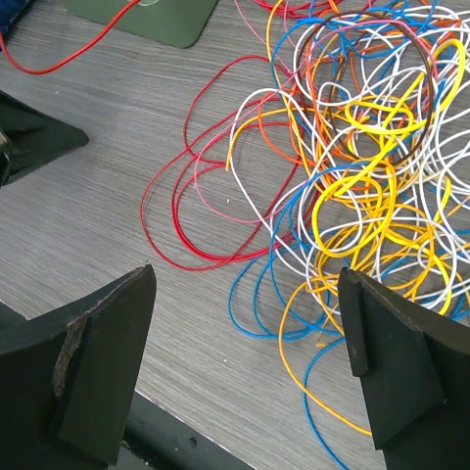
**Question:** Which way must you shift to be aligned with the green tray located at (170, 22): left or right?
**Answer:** left

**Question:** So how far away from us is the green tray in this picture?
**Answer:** 31.7 cm

